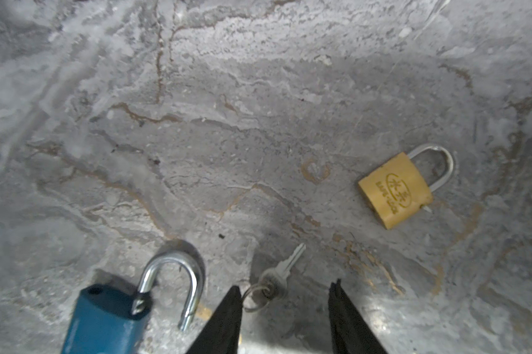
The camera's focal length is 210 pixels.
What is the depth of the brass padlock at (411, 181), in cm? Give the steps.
True size ≈ 2.4 cm
Opposite edges: (395, 156), (427, 204)
Apparent size = √((427 - 395)² + (204 - 156)²) = 58 px
Depth = focal length × true size / apparent size = 210 × 2.4 / 58 = 8.7 cm
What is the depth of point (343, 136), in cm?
10.5
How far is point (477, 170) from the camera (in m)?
0.10
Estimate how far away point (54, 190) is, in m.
0.13
